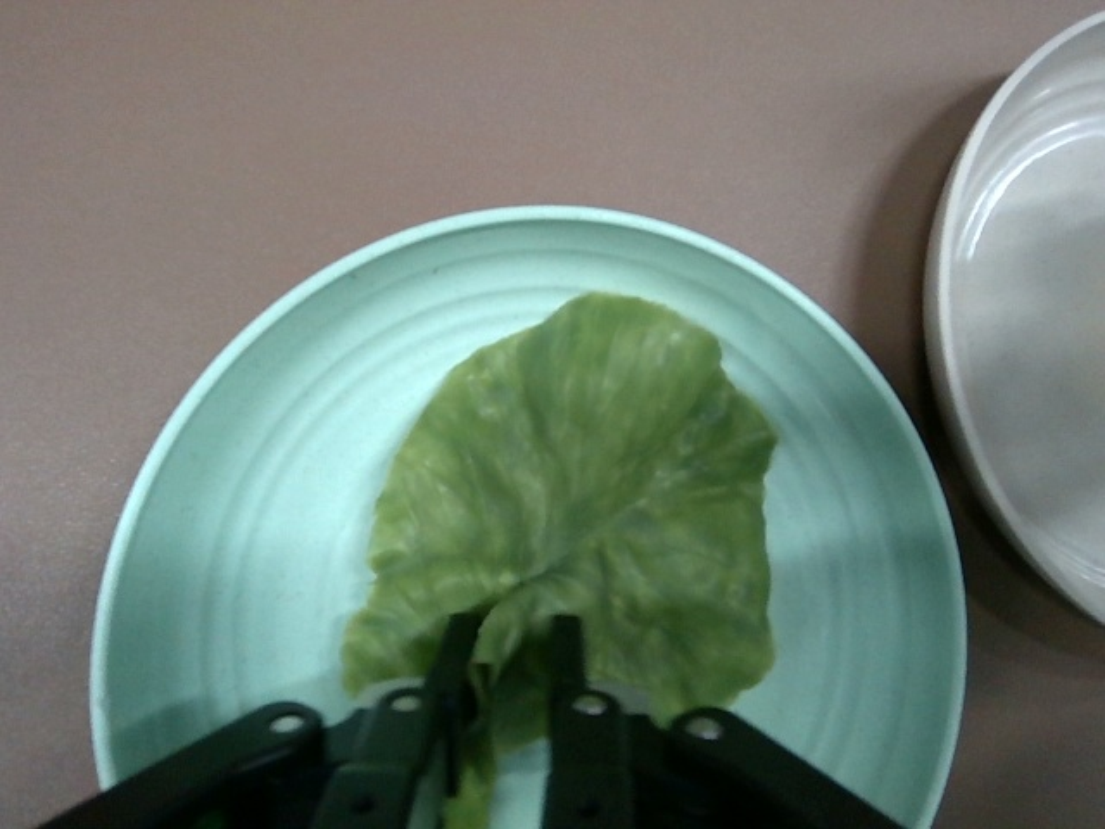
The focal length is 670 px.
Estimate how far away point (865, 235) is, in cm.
20.3
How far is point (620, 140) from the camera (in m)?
0.19
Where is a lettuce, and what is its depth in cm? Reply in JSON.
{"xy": [580, 470], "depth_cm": 16.5}
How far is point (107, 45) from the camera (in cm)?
16.7
